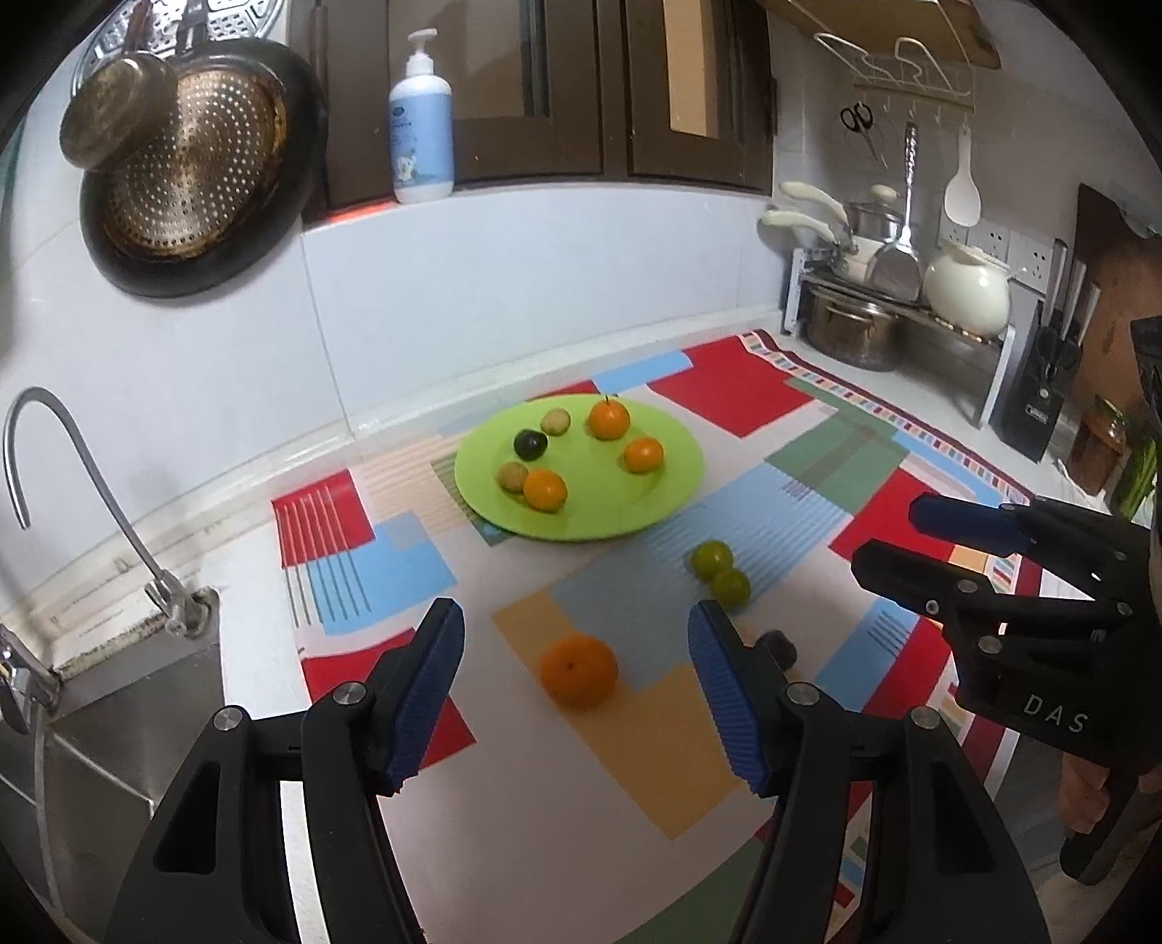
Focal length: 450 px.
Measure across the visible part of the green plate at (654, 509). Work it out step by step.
Real size ≈ 21.9 cm
Opposite edges: (454, 473), (705, 463)
Apparent size = √((705 − 454)² + (473 − 463)²) = 251 px
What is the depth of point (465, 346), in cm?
42.9
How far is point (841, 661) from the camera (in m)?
0.237
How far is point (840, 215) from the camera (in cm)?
50.7
